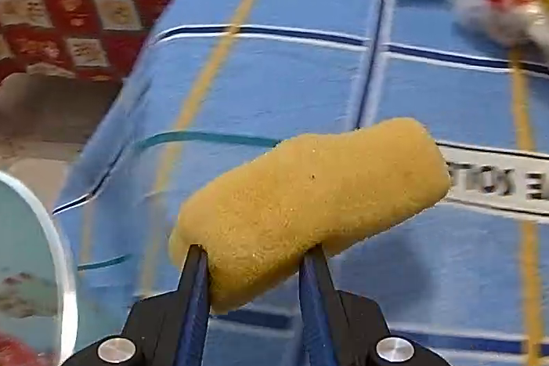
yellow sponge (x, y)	column 312, row 210
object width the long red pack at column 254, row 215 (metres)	not visible
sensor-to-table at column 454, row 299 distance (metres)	0.155
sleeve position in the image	not found
